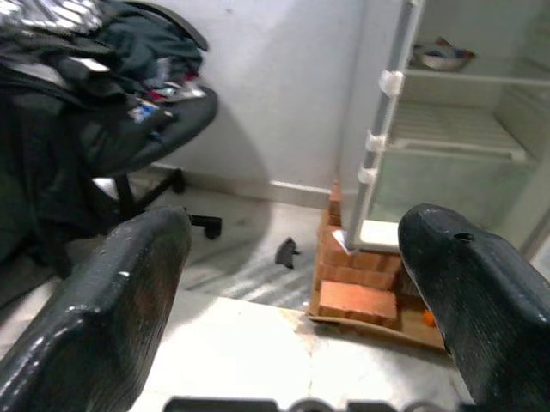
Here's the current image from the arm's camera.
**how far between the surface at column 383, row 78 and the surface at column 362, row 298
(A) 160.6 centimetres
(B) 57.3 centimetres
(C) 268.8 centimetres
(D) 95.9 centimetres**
B

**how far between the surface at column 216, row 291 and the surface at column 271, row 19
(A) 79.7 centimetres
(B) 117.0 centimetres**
A

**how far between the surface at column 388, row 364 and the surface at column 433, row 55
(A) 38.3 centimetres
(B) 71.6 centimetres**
B

